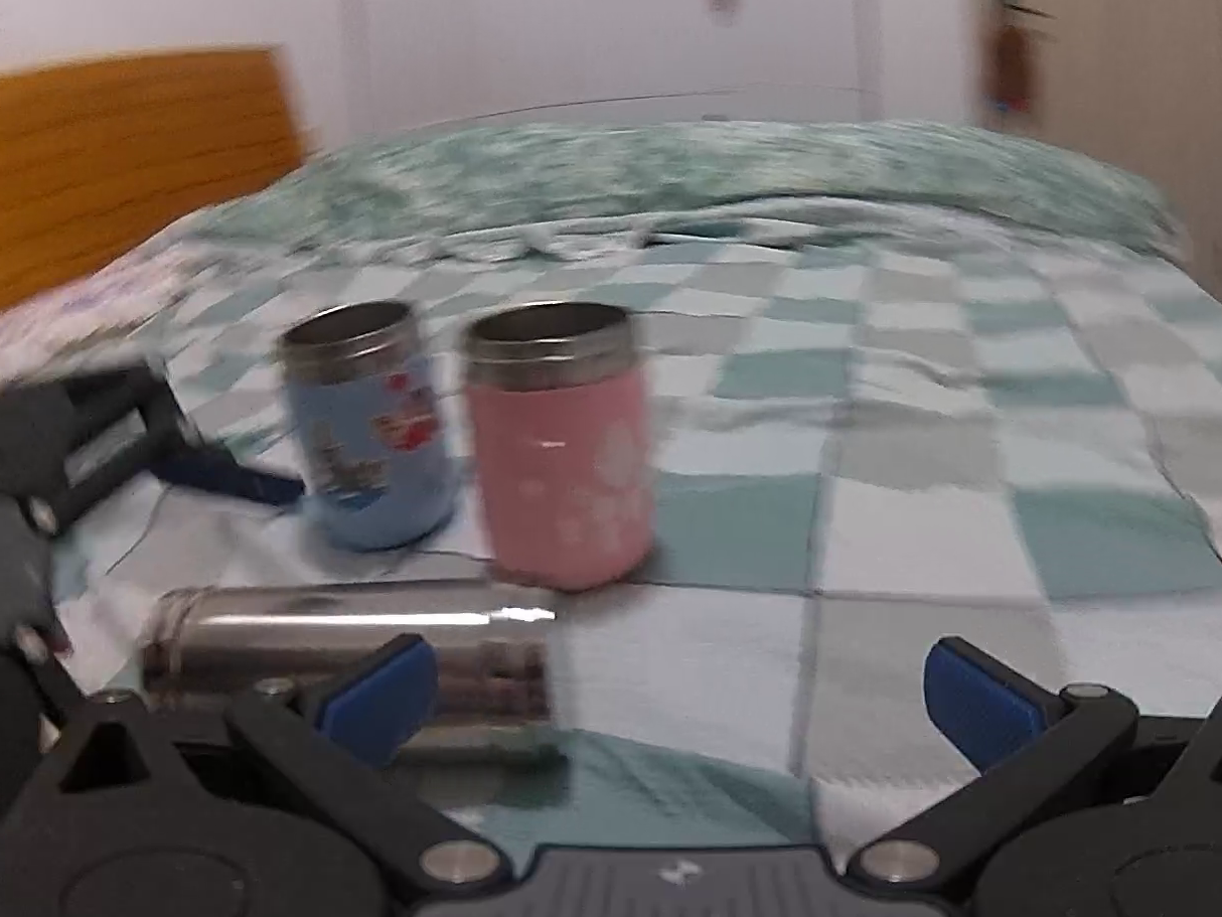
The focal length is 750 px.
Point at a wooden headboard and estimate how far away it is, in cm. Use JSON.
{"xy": [197, 122], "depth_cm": 153.4}
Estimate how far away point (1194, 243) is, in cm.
190.6
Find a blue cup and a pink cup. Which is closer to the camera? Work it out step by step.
Blue cup: at (359, 395), depth ≈ 32.9 cm
Pink cup: at (556, 395), depth ≈ 28.6 cm
Depths: 28.6 < 32.9
Answer: pink cup
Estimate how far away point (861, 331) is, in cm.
64.5
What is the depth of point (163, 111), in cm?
140.6
